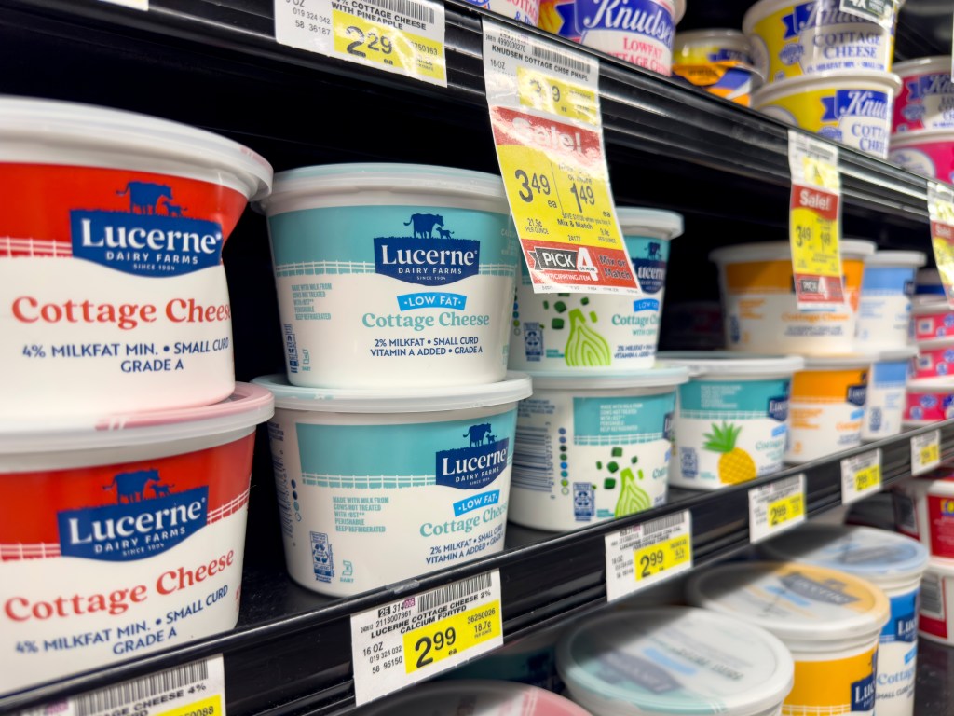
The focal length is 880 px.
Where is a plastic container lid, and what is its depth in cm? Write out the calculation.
Pixel: (395, 397)
Opposite edges: (255, 384), (528, 395)
Span in the image = √((528 - 255)² + (395 - 384)²) = 273 px
Physical span ≈ 12.3 cm
Depth = focal length · physical span / span in the image = 880 · 12.3 / 273 = 39.6 cm
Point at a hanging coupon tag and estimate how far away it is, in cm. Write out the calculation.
Pixel: (554, 162)
Opposite edges: (518, 31), (591, 292)
Span in the image = √((591 - 518)² + (292 - 31)²) = 271 px
Physical span ≈ 12.7 cm
Depth = focal length · physical span / span in the image = 880 · 12.7 / 271 = 41.2 cm
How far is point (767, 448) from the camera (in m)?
0.60
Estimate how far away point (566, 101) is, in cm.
42.7
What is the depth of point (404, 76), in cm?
37.0
